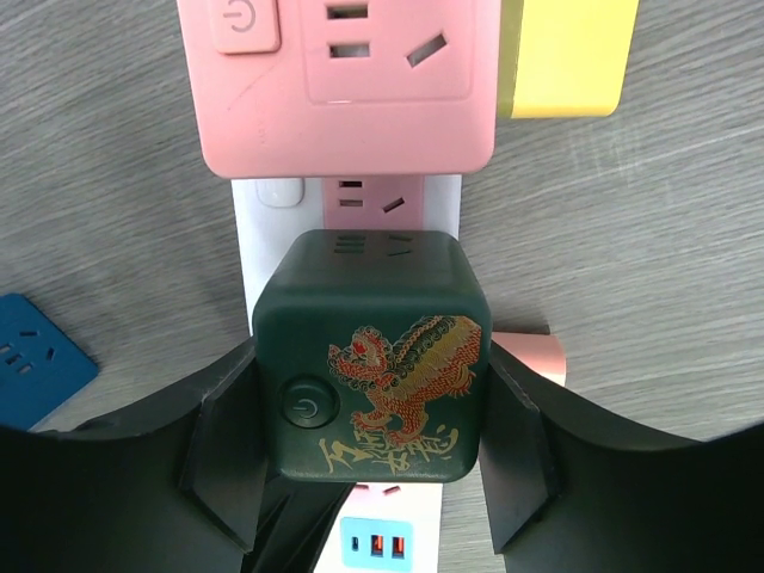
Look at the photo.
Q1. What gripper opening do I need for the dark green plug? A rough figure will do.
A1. 2 in

